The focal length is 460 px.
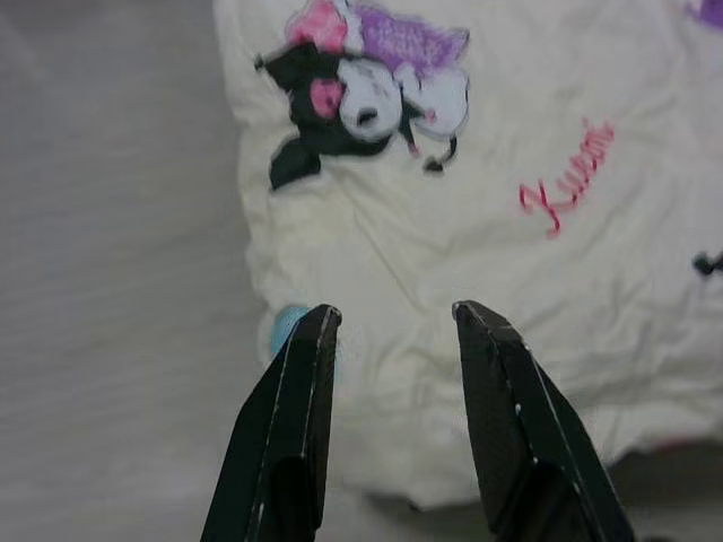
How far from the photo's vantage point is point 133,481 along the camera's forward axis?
0.818 m

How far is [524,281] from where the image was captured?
35.5 cm

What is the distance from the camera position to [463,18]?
1.608 feet

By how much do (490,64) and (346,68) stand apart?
14.4 cm

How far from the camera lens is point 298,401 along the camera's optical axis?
0.075 m

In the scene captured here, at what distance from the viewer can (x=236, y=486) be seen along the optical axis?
65mm

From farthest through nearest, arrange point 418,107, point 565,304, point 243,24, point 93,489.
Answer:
point 93,489, point 243,24, point 418,107, point 565,304

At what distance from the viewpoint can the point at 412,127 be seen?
43.2cm

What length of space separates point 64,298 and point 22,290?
100 mm

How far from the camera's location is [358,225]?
1.339ft

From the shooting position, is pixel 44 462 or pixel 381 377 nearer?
pixel 381 377

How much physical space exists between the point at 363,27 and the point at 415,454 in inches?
16.48

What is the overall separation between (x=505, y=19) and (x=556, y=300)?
32.4cm

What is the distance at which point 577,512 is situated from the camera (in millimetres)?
62

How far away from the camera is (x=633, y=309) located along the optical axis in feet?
1.109

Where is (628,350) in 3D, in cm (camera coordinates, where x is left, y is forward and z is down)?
(-19.2, 33.8, 5.7)

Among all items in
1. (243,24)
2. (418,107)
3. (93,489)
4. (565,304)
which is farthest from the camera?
(93,489)

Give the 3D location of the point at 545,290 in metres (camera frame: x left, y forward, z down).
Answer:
(-0.136, 0.350, 0.014)

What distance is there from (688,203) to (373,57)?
31.5 cm

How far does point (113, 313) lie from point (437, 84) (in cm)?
77.8

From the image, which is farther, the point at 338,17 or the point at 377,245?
the point at 338,17

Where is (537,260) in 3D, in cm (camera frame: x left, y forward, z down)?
(-13.4, 36.1, -0.9)
